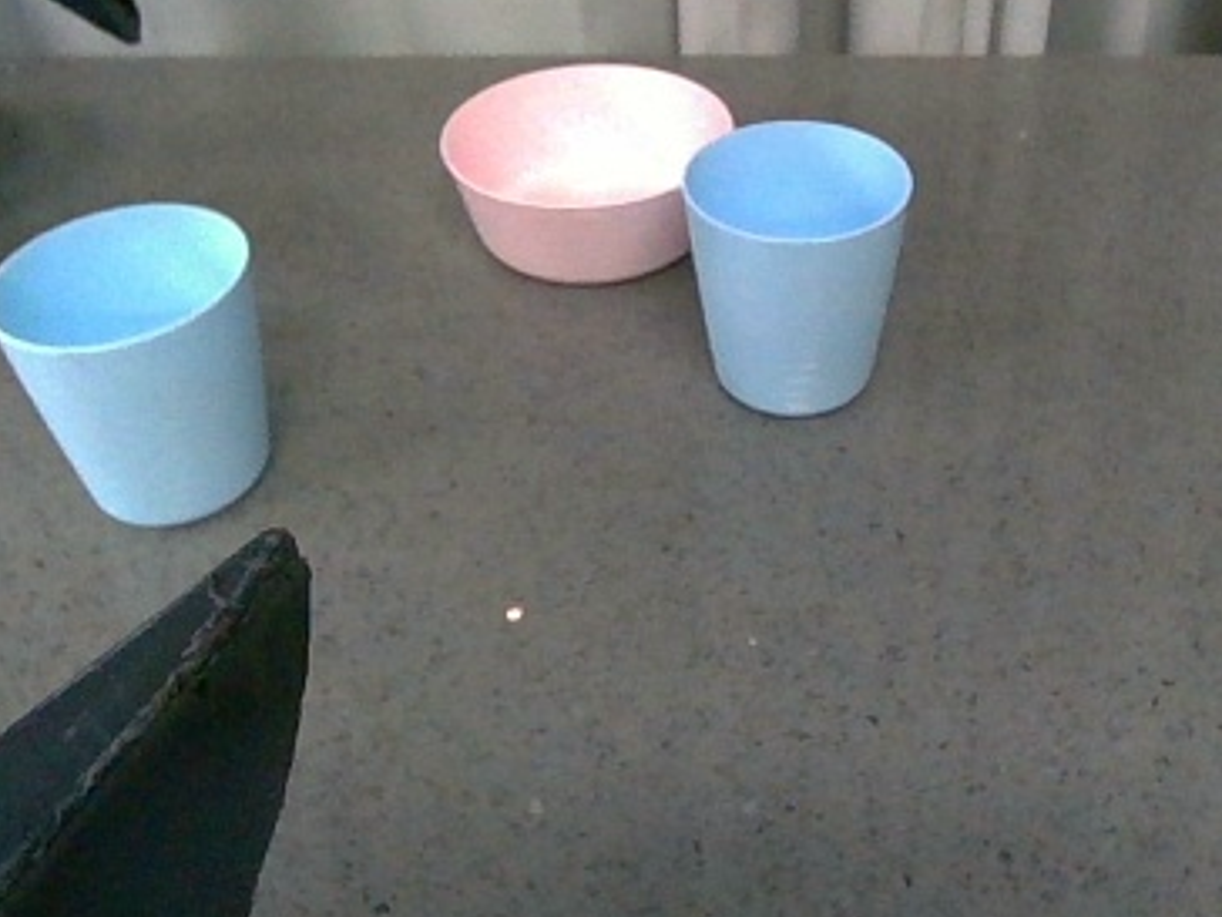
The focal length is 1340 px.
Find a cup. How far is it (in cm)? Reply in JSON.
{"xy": [135, 377], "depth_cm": 38.7}
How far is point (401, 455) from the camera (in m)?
0.453
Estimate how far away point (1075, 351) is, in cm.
50.2
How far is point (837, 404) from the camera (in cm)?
46.8
